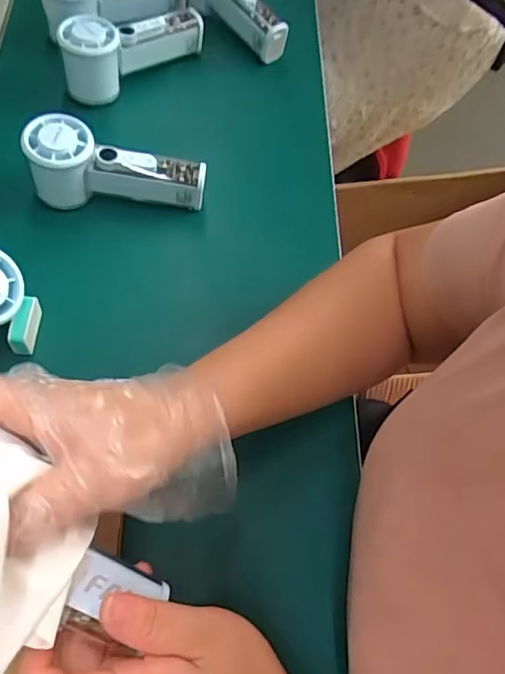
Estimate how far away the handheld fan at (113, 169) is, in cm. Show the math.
Edge pixels: (28, 164), (206, 165)
Physical span ≈ 15.9 cm
Apparent span = sqrt((206 - 28)^2 + (165 - 164)^2) = 178 px
Focal length ≈ 540 px
Distance from the camera = focal length * physical span / apparent span = 540 * 15.9 / 178 = 48.2 cm
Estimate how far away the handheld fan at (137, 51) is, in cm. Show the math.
Edge pixels: (57, 45), (203, 37)
Physical span ≈ 14.8 cm
Apparent span = sqrt((203 - 57)^2 + (45 - 37)^2) = 146 px
Distance from the camera = focal length * physical span / apparent span = 540 * 14.8 / 146 = 54.7 cm
